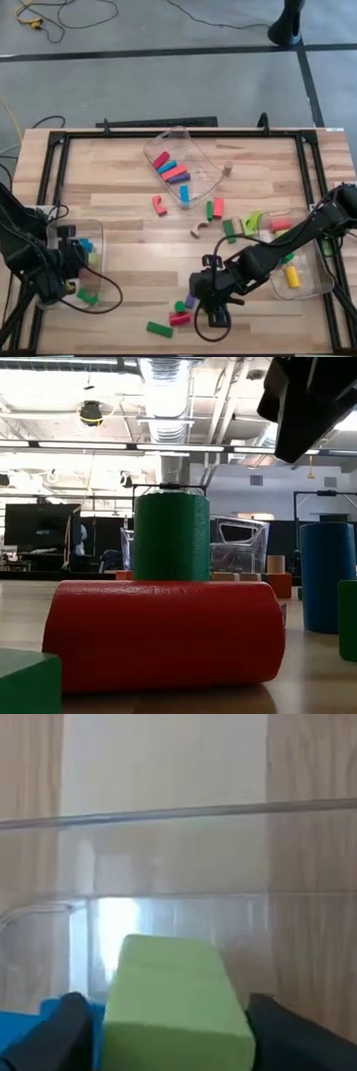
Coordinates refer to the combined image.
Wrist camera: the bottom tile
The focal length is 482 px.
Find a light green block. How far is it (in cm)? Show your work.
Position in the image: (172, 1042)
Endpoints: (105, 1035), (253, 1058)
Apparent size = sqrt((253 - 105)**2 + (1058 - 1035)**2) = 150 px
True size ~ 2.8 cm
Depth = focal length * true size / apparent size = 482 * 2.8 / 150 = 9.0 cm
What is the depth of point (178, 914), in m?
0.194
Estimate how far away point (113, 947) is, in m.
0.199
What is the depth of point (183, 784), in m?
0.196
